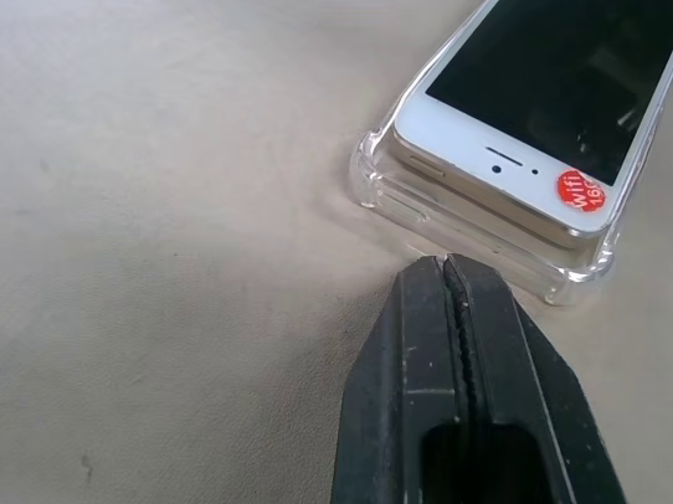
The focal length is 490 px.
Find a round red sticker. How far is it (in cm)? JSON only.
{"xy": [581, 189], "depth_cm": 10.9}
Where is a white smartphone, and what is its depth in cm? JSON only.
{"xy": [559, 67], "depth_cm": 12.8}
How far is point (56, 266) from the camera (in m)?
0.10
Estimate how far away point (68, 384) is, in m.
0.09
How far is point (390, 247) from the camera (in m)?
0.11
